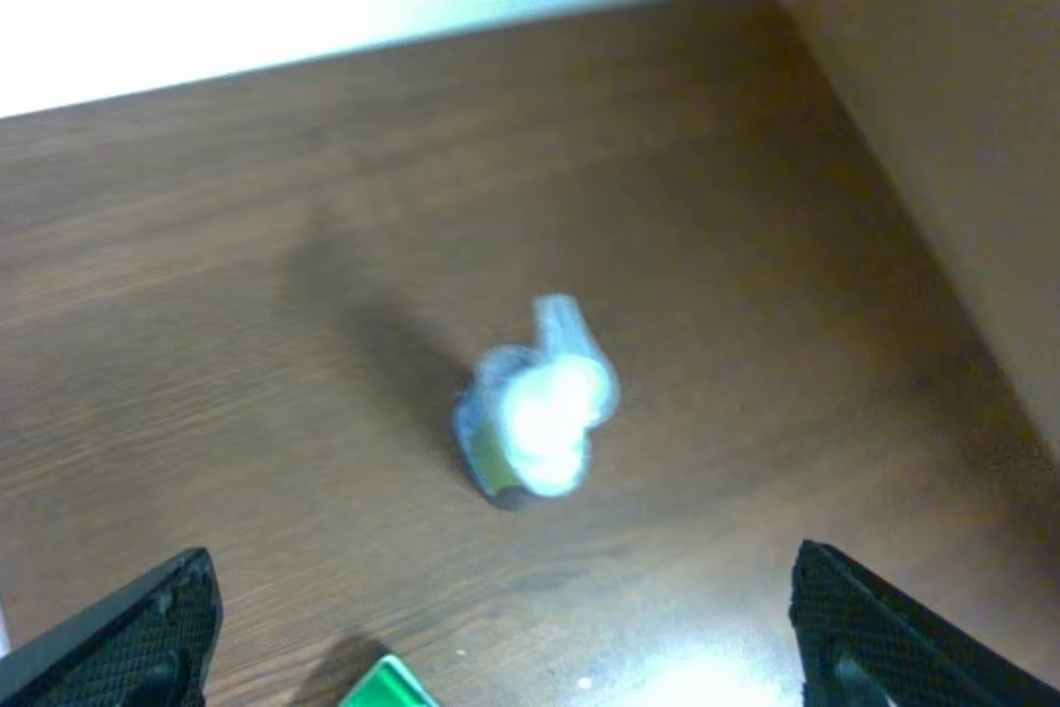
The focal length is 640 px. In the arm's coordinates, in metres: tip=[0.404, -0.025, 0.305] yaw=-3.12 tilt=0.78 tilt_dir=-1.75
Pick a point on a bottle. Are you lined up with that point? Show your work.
Bottle: pixel (542, 393)
Spot straight below the gripper: (381, 575)
Gap right in the image ≈ 0.061 m
Gap up in the image ≈ 0.080 m
Image right, in the arm's axes = (cos(yaw), sin(yaw)) = (cos(-3.12), sin(-3.12)) = (-1.000, -0.022)
Image up, in the arm's axes = (-sin(yaw), cos(yaw)) = (0.022, -1.000)
Move = gap right × image right + gap up × image up = 0.061 × (-1.000, -0.022) + 0.080 × (0.022, -1.000) = (-0.059, -0.081) m
Goal = tip + move = (0.404, -0.025) + (-0.059, -0.081) = (0.345, -0.106) m
Distance to move = √((-0.059)² + (-0.081)²) = 0.100 m
Lined up (within 0.02 m)? 0.100 ≥ 0.02, so no
